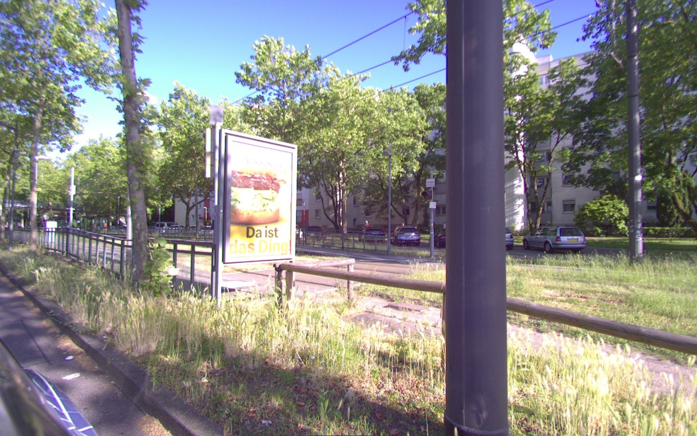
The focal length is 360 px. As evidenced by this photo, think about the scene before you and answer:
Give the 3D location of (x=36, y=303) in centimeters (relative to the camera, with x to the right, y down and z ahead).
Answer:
(-537, 148, 634)

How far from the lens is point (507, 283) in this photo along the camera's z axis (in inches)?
305

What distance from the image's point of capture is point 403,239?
25865 millimetres

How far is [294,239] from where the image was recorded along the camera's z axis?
20.3ft

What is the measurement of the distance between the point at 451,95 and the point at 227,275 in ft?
29.4

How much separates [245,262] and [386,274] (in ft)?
18.1

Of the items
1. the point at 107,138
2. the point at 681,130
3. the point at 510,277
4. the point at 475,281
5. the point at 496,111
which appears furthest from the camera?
the point at 107,138

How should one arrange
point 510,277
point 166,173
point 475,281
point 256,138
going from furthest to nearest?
1. point 166,173
2. point 510,277
3. point 475,281
4. point 256,138

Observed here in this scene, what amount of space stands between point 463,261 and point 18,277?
13665 mm

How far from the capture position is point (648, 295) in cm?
613

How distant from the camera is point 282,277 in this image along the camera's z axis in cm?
965

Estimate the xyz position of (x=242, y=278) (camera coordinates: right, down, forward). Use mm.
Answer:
(-2623, 1558, 9415)

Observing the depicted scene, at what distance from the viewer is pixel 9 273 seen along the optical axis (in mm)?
9480

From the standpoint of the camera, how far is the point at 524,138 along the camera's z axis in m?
32.4

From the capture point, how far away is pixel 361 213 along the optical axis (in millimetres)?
53489

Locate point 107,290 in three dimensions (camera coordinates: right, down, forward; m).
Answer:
(-4.80, 1.47, 7.38)

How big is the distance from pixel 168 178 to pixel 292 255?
4084 cm

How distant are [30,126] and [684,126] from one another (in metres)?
35.8

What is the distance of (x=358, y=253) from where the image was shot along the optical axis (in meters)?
17.1

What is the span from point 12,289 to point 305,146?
2012 centimetres

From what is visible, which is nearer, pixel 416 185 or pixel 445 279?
pixel 445 279

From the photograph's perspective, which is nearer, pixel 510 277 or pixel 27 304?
pixel 27 304
